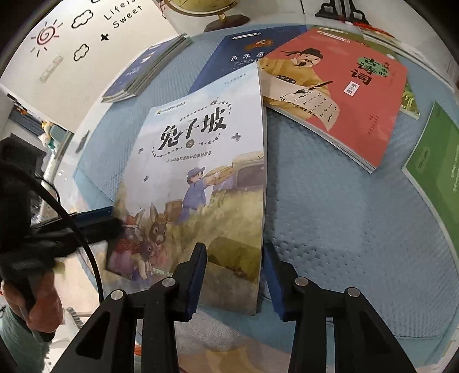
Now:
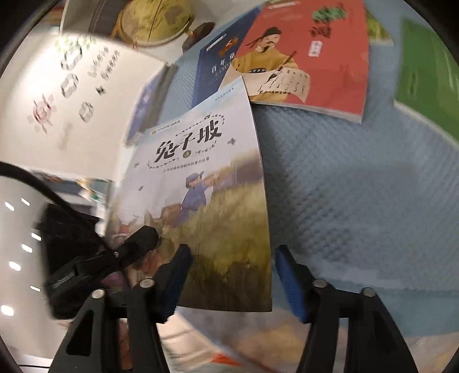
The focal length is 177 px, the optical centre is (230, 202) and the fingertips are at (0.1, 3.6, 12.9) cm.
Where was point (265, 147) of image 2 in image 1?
[271, 159]
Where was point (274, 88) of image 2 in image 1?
[299, 103]
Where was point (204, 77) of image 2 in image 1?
[220, 62]
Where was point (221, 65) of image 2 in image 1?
[244, 58]
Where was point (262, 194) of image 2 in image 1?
[260, 205]
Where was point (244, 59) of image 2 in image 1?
[275, 63]
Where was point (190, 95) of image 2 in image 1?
[195, 72]
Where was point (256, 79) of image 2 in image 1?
[282, 86]
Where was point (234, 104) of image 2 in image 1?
[244, 92]
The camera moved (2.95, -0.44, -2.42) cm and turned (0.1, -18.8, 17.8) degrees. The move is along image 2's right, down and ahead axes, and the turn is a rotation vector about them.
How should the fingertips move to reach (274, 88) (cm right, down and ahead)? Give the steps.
Same point in image 1: (299, 103)
Lens distortion: large, but it mostly cancels out here
With the camera's turn undone = (299, 103) rotated by (-0.1, 18.8, -17.8) degrees = (334, 57)
Disparity in x = 334 − 274 = 60 px
Pixels from centre = 334 − 230 = 104 px
Depth = (focal length × move right − pixels from centre × move ahead) ÷ disparity = (177 × 2.95 − 104 × (-2.42)) ÷ 60 = (522.15 − (-251.68)) ÷ 60 = 773.83 ÷ 60 = 12.9 cm
Right of the camera ≈ 3.9 cm
Down from the camera ≈ -10.1 cm
Offset = (right, down, depth) − fingertips = (3.9, -10.1, 12.9) − (0.1, 3.6, 12.9) = (3.8, -13.7, 0.0) cm
Would the fingertips close on that exact spot? no
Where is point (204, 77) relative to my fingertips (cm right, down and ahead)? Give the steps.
Same point in image 1: (220, 62)
Lens distortion: too large to triangulate
Estimated depth ≈ 22.6 cm
Right of the camera ≈ -4.0 cm
Down from the camera ≈ -19.7 cm
Offset = (right, down, depth) − fingertips = (-4.0, -19.7, 22.6) − (0.1, 3.6, 12.9) = (-4.1, -23.3, 9.7) cm
Would the fingertips close on that exact spot? no
